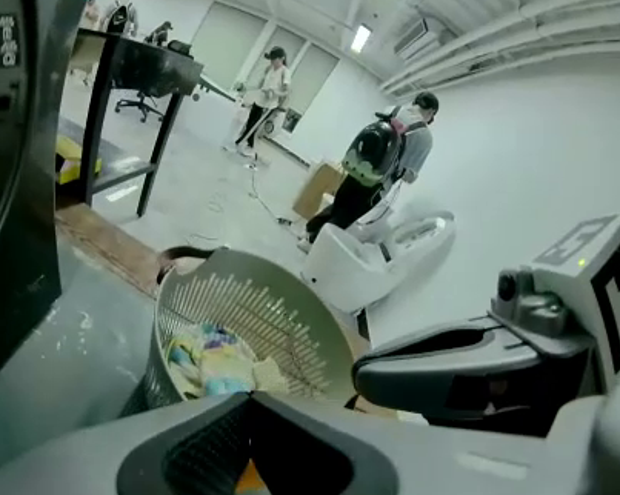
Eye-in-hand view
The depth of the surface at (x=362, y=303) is 67 inches.
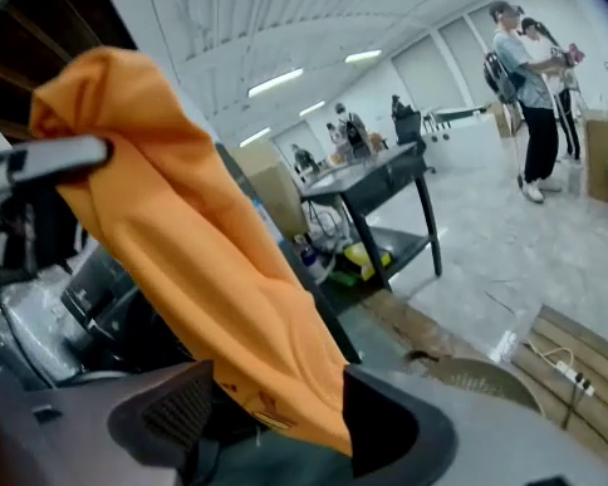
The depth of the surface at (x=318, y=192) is 37 inches.
